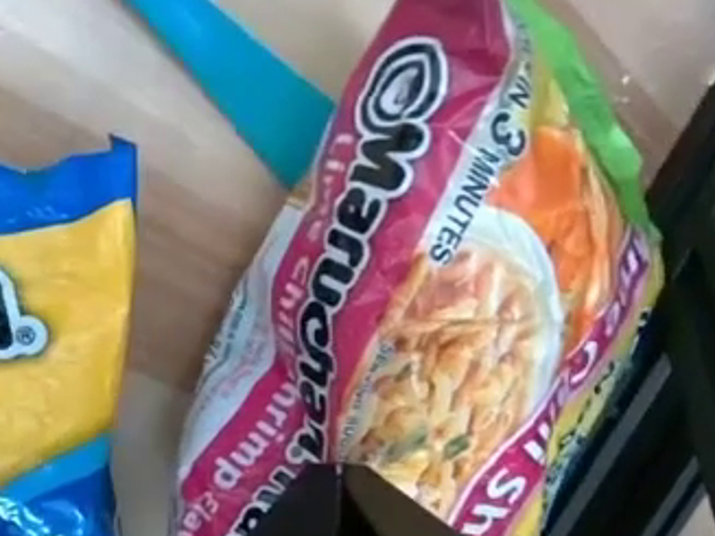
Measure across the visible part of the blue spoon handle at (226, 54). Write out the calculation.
Actual size ≈ 1.3 cm
Edges: (195, 82), (251, 33)
Apparent size = √((251 − 195)² + (82 − 33)²) = 74 px
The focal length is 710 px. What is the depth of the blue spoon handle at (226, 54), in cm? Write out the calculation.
Distance = focal length × actual size / apparent size = 710 × 1.3 / 74 = 12.5 cm
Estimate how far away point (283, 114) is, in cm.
13.1
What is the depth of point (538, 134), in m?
0.108
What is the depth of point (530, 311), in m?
0.116
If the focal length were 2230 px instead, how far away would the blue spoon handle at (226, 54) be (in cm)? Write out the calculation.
Distance = focal length × actual size / apparent size = 2230 × 1.3 / 74 = 39.2 cm
